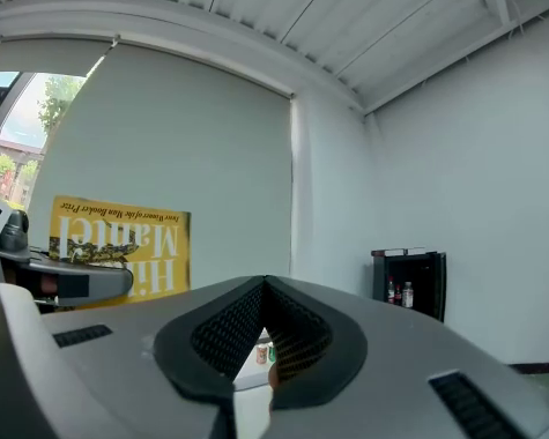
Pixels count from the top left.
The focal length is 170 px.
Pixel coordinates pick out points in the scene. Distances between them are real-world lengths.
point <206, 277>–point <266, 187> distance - 73.1 centimetres
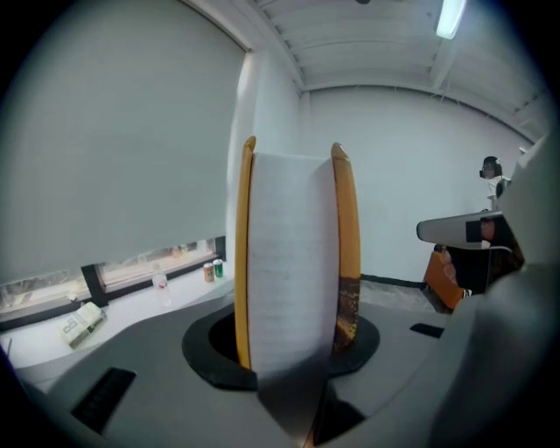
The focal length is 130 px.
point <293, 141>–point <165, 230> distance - 162.1 centimetres
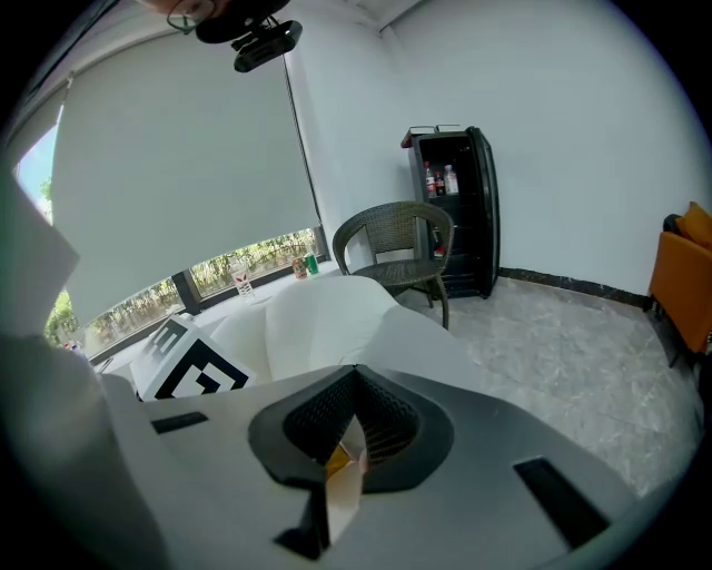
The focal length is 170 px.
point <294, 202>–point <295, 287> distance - 66.8 centimetres
